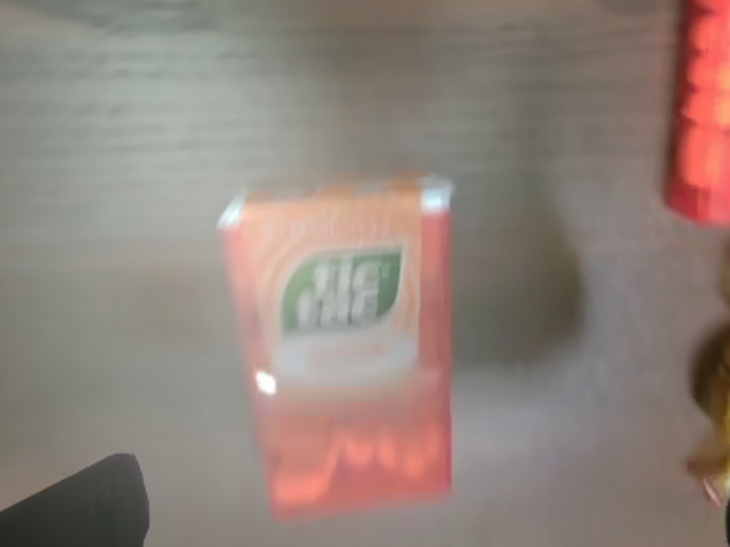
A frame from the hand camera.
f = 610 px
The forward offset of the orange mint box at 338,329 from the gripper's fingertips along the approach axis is two centimetres.
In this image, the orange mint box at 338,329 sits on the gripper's left.
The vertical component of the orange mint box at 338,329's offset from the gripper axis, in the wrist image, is two centimetres up.
